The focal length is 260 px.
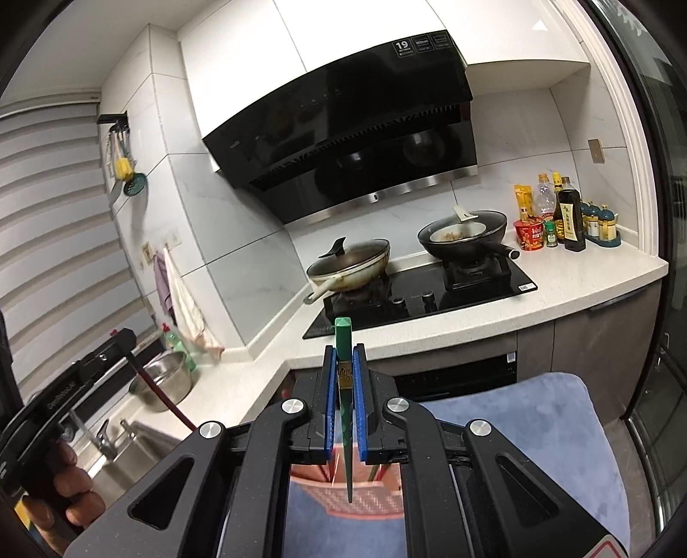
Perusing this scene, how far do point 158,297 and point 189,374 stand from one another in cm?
36.3

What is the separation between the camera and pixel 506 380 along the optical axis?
644 mm

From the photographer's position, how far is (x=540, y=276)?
65.9cm

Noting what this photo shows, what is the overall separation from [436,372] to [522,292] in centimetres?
33.3

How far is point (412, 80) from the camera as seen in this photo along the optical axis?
0.57 metres

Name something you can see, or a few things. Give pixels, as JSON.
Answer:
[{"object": "green chopstick", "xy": [346, 412]}, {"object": "blue-grey cloth", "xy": [515, 438]}]

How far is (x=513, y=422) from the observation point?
0.36 metres

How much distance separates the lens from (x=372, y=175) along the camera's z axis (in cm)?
95.7

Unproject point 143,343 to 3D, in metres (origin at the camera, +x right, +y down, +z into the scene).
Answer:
(-0.849, 0.230, 0.864)

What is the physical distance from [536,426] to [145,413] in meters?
1.13

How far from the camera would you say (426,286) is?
91.0 cm

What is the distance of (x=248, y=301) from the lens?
0.90 metres

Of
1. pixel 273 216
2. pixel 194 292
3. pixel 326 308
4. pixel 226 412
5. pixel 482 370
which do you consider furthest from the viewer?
pixel 273 216

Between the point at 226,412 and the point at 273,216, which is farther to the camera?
the point at 273,216

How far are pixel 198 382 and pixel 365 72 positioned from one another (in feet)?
3.75

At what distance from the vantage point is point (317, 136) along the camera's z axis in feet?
2.43

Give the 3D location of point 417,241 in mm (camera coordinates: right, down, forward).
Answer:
(315, -208, 1129)

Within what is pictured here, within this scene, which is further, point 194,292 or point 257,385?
point 194,292
